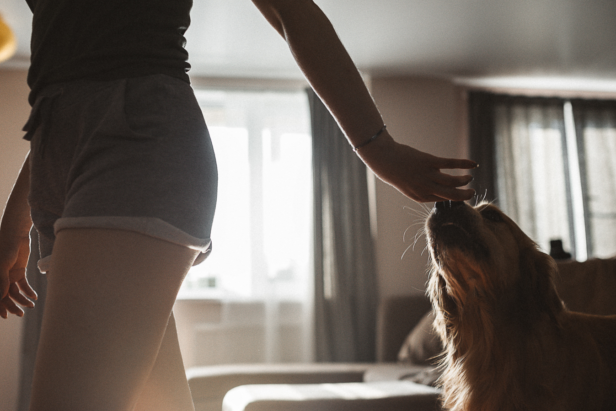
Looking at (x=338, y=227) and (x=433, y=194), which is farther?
(x=338, y=227)

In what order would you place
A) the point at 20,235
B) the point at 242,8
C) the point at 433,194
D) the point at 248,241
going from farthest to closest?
the point at 248,241, the point at 242,8, the point at 20,235, the point at 433,194

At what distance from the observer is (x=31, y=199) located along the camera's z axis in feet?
2.13

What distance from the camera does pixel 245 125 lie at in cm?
446

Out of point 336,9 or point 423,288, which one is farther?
point 423,288

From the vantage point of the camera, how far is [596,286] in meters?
2.08

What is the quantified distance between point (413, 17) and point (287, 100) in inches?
53.3

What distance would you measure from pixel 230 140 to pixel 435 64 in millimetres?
1793

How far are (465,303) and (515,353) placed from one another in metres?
0.15

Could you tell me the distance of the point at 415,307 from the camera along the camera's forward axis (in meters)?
3.94

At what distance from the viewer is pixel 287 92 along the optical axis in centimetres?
462

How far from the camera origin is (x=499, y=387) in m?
1.24

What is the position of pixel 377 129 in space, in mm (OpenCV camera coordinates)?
(77, -85, 611)

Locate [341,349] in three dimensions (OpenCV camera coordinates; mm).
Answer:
(259, 1118, 4283)

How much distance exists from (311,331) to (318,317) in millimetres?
138

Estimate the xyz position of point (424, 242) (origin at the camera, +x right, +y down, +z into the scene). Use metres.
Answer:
(0.95, 0.30, 4.49)

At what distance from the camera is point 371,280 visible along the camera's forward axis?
4398mm

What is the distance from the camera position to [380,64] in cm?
445

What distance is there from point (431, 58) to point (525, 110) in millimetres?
1189

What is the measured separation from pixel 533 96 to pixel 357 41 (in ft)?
6.46

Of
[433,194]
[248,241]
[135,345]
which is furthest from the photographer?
[248,241]

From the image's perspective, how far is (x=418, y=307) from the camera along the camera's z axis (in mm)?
3933

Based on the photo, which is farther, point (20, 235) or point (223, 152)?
point (223, 152)
